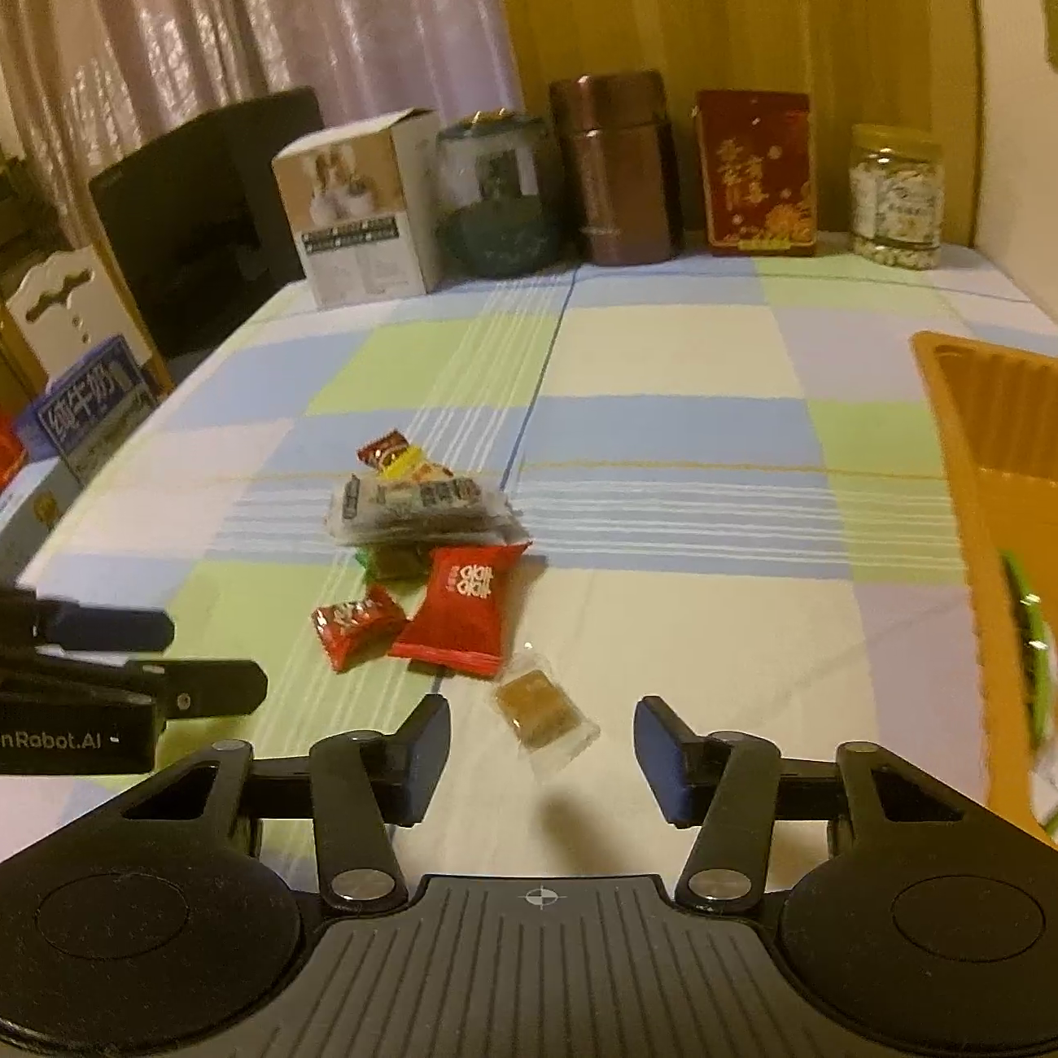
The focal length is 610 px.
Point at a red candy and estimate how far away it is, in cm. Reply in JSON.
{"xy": [453, 630], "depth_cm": 24.5}
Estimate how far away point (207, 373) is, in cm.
54.6
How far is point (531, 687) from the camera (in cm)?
22.3
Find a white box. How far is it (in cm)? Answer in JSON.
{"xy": [359, 185], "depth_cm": 48.4}
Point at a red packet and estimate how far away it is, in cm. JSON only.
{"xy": [345, 626], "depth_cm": 25.9}
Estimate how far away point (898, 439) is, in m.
0.302
